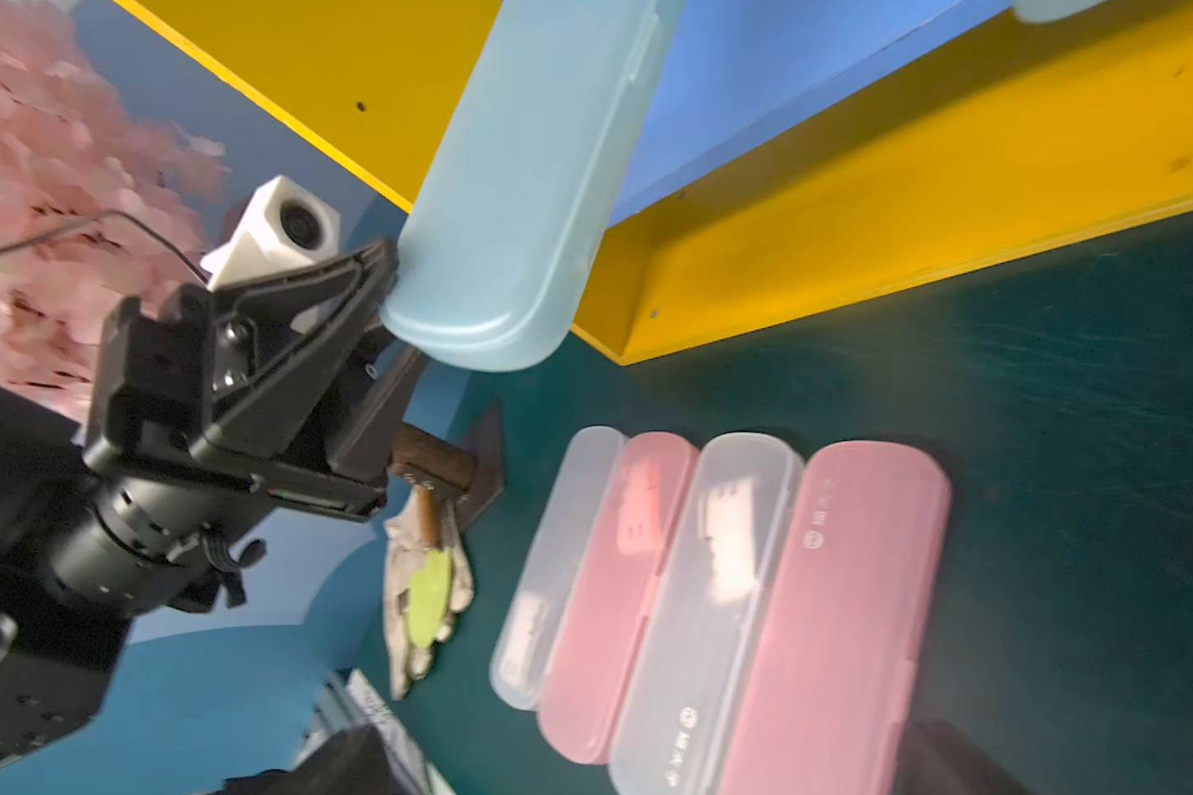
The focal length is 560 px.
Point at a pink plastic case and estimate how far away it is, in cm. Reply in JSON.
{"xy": [812, 755], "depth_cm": 26.5}
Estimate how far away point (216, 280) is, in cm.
21.3
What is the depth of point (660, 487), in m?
0.411
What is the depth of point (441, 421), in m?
0.788
